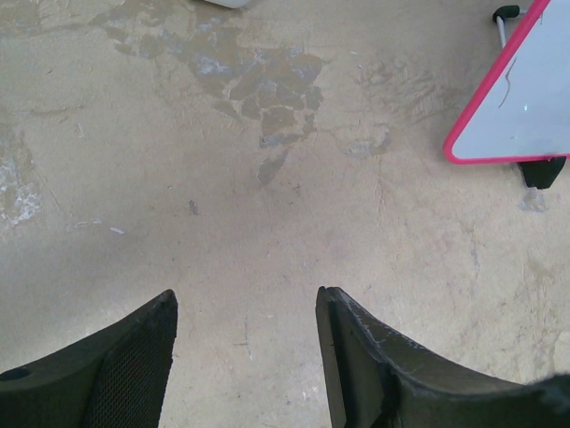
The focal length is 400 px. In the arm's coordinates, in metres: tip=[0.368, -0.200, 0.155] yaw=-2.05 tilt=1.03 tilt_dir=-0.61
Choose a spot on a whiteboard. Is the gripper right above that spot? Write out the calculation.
Whiteboard: at (567, 100)
Going straight down, the gripper lands at: (219, 295)
Error right in the image ~ 0.233 m
Error up in the image ~ 0.135 m
Image right, in the arm's axes = (cos(yaw), sin(yaw)) = (cos(-2.05), sin(-2.05)) = (-0.461, -0.887)
Image up, in the arm's axes = (-sin(yaw), cos(yaw)) = (0.887, -0.461)
Move = error right * image right + error up * image up = 0.233 * (-0.461, -0.887) + 0.135 * (0.887, -0.461) = (0.012, -0.269) m
Goal = tip + move = (0.368, -0.200) + (0.012, -0.269) = (0.380, -0.469) m
Length of the move = sqrt(0.012**2 + (-0.269)**2) = 0.269 m
Lined up (within 0.02 m)? 0.269 >= 0.02, so no
